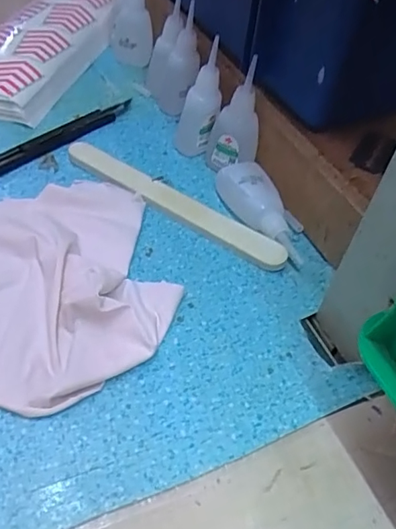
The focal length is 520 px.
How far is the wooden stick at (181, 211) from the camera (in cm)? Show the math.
Endpoints: (70, 145), (285, 263)
Real size ≈ 16.8 cm
Apparent size = √((285 - 70)² + (263 - 145)²) = 245 px
Depth = focal length × real size / apparent size = 520 × 16.8 / 245 = 35.7 cm
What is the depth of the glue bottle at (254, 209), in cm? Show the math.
Endpoints: (220, 169), (302, 263)
Real size ≈ 8.3 cm
Apparent size = √((302 - 220)² + (263 - 169)²) = 125 px
Depth = focal length × real size / apparent size = 520 × 8.3 / 125 = 34.5 cm
